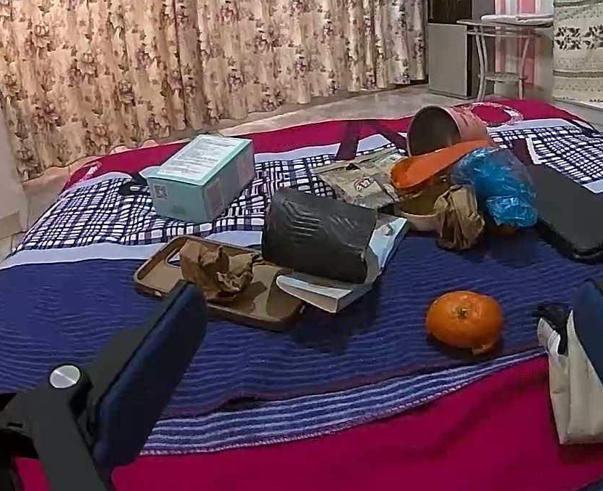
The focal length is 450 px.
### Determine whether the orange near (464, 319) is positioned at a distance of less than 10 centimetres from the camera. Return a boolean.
false

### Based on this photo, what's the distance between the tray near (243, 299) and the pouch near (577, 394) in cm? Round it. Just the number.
23

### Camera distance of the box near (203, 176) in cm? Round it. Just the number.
42

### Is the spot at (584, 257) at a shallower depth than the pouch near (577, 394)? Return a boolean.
false

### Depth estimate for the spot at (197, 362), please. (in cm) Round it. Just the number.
28

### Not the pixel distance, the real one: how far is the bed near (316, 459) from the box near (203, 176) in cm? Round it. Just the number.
29

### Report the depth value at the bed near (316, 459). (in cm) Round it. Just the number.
21

